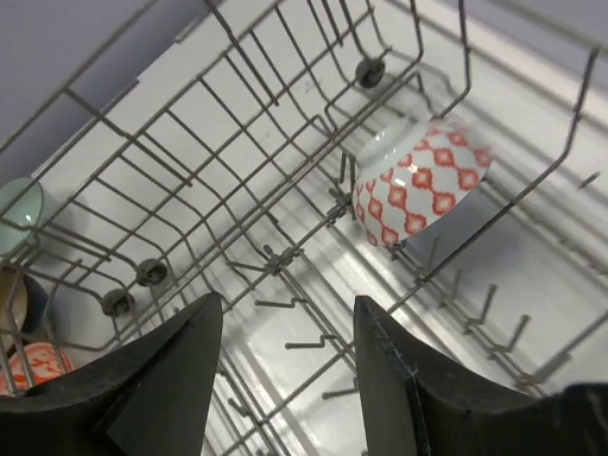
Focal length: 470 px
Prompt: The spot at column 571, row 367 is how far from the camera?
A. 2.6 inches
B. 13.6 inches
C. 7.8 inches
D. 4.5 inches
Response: B.

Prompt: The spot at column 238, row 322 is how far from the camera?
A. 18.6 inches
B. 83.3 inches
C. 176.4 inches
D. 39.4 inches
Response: A.

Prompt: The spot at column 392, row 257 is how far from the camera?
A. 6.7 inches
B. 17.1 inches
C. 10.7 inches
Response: B.

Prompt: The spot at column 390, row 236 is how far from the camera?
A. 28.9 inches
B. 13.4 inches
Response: B.

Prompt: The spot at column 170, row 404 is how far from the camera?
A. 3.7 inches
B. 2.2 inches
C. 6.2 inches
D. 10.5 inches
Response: A.

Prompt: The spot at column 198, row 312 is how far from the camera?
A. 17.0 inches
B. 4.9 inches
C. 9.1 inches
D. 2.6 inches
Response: B.

